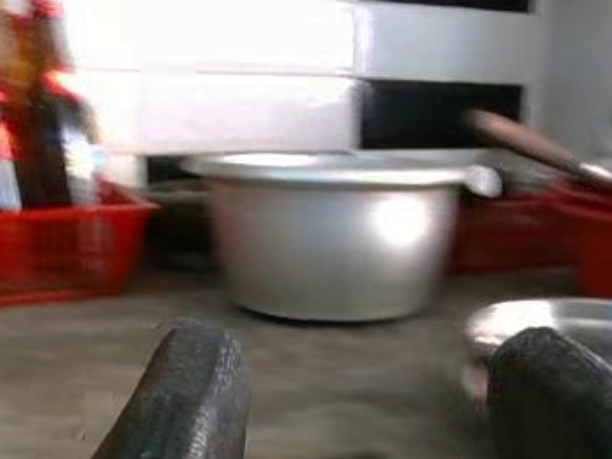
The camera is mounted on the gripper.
The distance from the camera to the surface at (21, 296) is 23.9 inches.
The straight-line distance between the surface at (21, 296) and the surface at (355, 458) is 15.0 inches.
Compared with the surface at (51, 365), the surface at (508, 26) is farther from the lens by 21.8 inches.
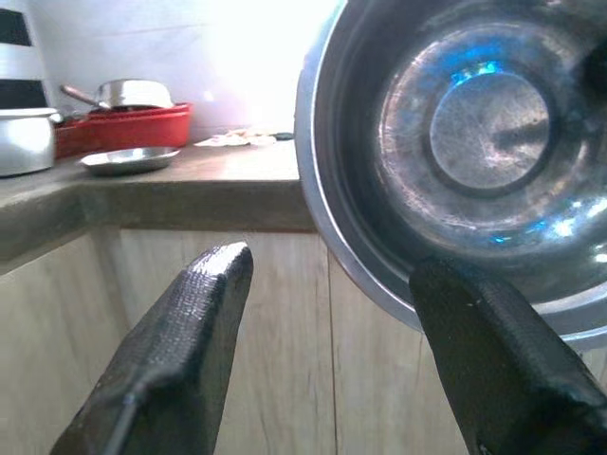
The distance from the camera to the surface at (365, 434) is 30.9 inches.
The straight-line distance between the surface at (275, 248) and the surface at (470, 240) is 18.9 inches.
